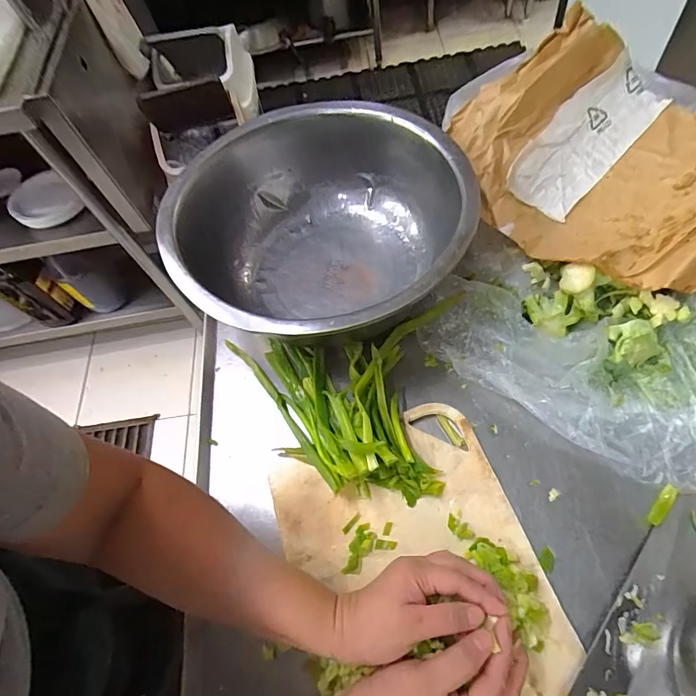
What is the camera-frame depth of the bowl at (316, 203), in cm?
52.7
